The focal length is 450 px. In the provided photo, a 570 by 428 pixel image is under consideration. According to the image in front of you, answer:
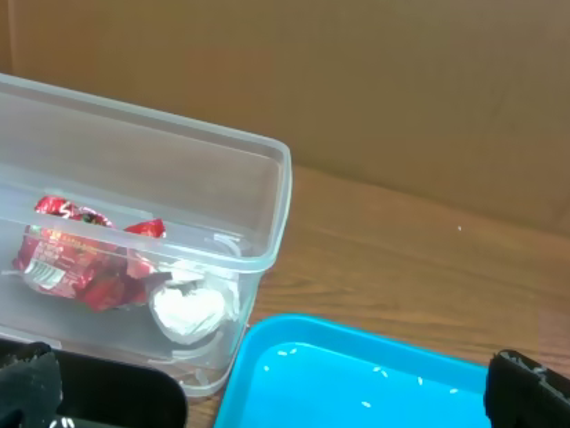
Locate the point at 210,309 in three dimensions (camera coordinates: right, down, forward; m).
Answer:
(-0.049, 0.063, 0.293)

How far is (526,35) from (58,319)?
22.01 inches

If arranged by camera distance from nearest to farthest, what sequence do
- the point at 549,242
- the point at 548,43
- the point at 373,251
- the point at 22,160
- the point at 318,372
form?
the point at 318,372 < the point at 22,160 < the point at 373,251 < the point at 548,43 < the point at 549,242

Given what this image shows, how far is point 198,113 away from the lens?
0.62 metres

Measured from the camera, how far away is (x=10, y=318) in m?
0.28

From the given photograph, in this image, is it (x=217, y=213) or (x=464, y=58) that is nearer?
(x=217, y=213)

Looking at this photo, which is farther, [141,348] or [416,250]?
[416,250]

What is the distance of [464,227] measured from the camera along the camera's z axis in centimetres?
58.2

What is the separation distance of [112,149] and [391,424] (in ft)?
1.02

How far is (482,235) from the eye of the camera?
571 mm

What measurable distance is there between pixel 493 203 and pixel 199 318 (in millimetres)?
486

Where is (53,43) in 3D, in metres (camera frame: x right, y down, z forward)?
(-0.319, -0.235, 0.604)

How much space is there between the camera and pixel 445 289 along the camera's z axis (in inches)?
17.69

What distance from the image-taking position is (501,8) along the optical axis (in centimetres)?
51.2

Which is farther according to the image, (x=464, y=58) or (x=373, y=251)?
(x=464, y=58)

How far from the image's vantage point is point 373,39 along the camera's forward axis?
54.6 centimetres

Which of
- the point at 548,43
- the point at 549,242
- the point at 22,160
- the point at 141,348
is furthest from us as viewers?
the point at 549,242

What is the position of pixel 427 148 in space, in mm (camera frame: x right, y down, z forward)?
(189, -87, 599)

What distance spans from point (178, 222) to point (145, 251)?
7.93 inches

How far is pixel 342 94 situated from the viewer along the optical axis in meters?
0.58

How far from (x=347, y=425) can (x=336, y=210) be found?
29.1 cm

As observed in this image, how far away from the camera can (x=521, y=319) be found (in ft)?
1.42

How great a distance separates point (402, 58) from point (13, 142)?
1.437 feet
